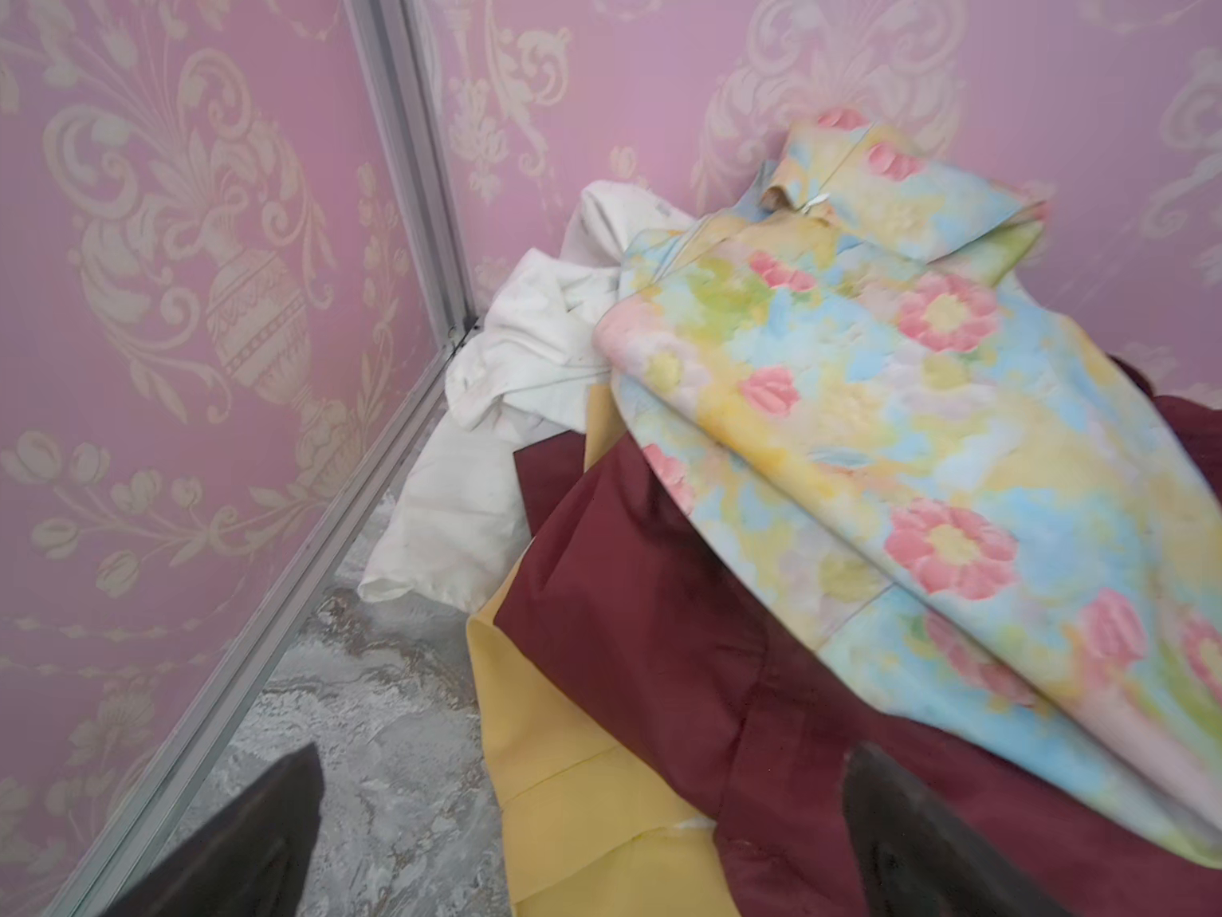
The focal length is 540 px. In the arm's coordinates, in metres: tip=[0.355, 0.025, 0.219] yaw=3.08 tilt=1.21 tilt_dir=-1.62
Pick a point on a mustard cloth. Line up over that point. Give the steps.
Mustard cloth: pixel (612, 865)
Spot straight below the gripper: (584, 914)
Error right in the picture: about 0.013 m
Error up in the picture: about 0.017 m
Picture right, in the arm's axes = (cos(yaw), sin(yaw)) = (cos(3.08), sin(3.08)) = (-0.998, 0.062)
Picture up, in the arm's axes = (-sin(yaw), cos(yaw)) = (-0.062, -0.998)
Move = error right * picture right + error up * picture up = 0.013 * (-0.998, 0.062) + 0.017 * (-0.062, -0.998) = (-0.014, -0.016) m
Goal = tip + move = (0.355, 0.025) + (-0.014, -0.016) = (0.341, 0.009) m
Distance to move = sqrt((-0.014)^2 + (-0.016)^2) = 0.021 m
Lined up before the move (within 0.02 m)? 0.021 >= 0.02, so no
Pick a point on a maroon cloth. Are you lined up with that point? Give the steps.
Maroon cloth: pixel (627, 612)
Spot straight below the gripper: (584, 914)
Error right in the picture: about 0.020 m
Error up in the picture: about 0.094 m
Picture right, in the arm's axes = (cos(yaw), sin(yaw)) = (cos(3.08), sin(3.08)) = (-0.998, 0.062)
Picture up, in the arm's axes = (-sin(yaw), cos(yaw)) = (-0.062, -0.998)
Move = error right * picture right + error up * picture up = 0.020 * (-0.998, 0.062) + 0.094 * (-0.062, -0.998) = (-0.026, -0.093) m
Goal = tip + move = (0.355, 0.025) + (-0.026, -0.093) = (0.329, -0.068) m
Distance to move = sqrt((-0.026)^2 + (-0.093)^2) = 0.097 m
Lined up (within 0.02 m)? 0.097 >= 0.02, so no
